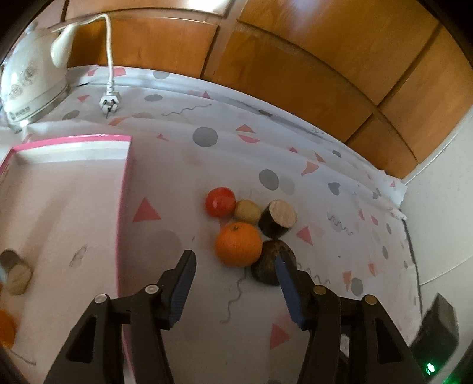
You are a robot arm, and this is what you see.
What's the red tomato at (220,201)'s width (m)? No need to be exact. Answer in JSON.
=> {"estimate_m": 0.03}
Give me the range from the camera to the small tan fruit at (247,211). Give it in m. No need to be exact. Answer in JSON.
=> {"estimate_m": 0.17}
